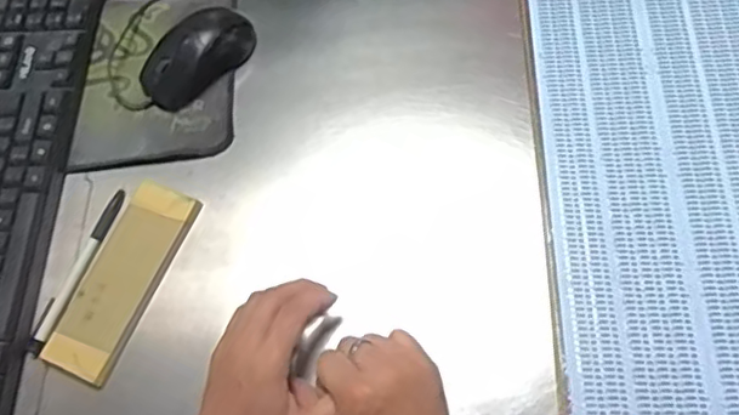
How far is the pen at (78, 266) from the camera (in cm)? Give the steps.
Opposite edges: (122, 189), (30, 353)
Actual size across the line of sight ≈ 14.8 cm
Size in pixels = √((122 − 30)² + (353 − 189)²) = 188 px
Focal length ≈ 740 px
Depth = focal length × actual size ÷ size in pixels = 740 × 14.8 ÷ 188 = 58.3 cm
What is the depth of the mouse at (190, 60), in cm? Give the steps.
Opposite edges: (144, 95), (247, 18)
Actual size across the line of sight ≈ 11.4 cm
Size in pixels = √((247 − 144)² + (95 − 18)²) = 129 px
Depth = focal length × actual size ÷ size in pixels = 740 × 11.4 ÷ 129 = 65.4 cm
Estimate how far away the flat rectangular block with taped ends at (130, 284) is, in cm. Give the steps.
Opposite edges: (169, 188), (64, 373)
Actual size across the line of sight ≈ 16.5 cm
Size in pixels = √((169 − 64)² + (373 − 188)²) = 213 px
Depth = focal length × actual size ÷ size in pixels = 740 × 16.5 ÷ 213 = 57.3 cm
